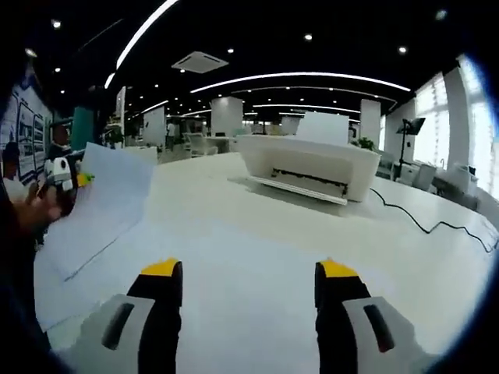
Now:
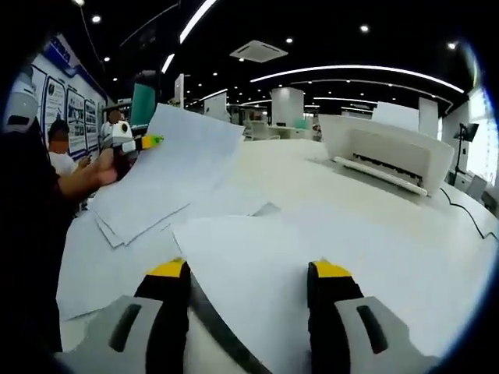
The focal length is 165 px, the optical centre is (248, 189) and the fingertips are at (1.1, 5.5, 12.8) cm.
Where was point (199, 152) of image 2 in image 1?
[122, 188]
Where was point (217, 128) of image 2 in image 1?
[138, 165]
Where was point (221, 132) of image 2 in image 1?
[140, 168]
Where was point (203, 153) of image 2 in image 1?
[126, 189]
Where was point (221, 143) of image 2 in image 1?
[140, 179]
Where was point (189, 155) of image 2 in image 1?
[114, 192]
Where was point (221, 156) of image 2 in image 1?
[140, 191]
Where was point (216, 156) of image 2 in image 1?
[136, 191]
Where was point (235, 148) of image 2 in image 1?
[151, 183]
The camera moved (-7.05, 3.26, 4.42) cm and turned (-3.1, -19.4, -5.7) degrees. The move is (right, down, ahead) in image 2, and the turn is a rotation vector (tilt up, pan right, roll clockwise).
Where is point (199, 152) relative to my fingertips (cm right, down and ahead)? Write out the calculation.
Match in image 1: (122, 188)
Lens distortion: significant, but it mostly cancels in the depth
With the camera's turn undone = (122, 188) rotated by (3.1, 19.4, 5.7) degrees = (195, 172)
Disparity in y = 172 − 152 = 20 px
Pixels from centre = 172 − 189 = -17 px
Depth = (focal length × move down − pixels from centre × move ahead) ÷ disparity = (165 × 3.26 − (-17) × 4.42) ÷ 20 = (537.9 − (-75.14)) ÷ 20 = 613.04 ÷ 20 = 30.7 cm
Right of the camera ≈ -9.5 cm
Down from the camera ≈ -7.3 cm
Offset = (right, down, depth) − fingertips = (-9.5, -7.3, 30.7) − (1.1, 5.5, 12.8) = (-10.6, -12.8, 17.9) cm
Between the fingers? no
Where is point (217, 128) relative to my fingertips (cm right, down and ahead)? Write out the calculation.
Match in image 1: (138, 165)
Lens distortion: too large to triangulate
Depth by eye ≈ 30.9 cm
Right of the camera ≈ -6.2 cm
Down from the camera ≈ -12.1 cm
Offset = (right, down, depth) − fingertips = (-6.2, -12.1, 30.9) − (1.1, 5.5, 12.8) = (-7.3, -17.6, 18.1) cm
Between the fingers? no
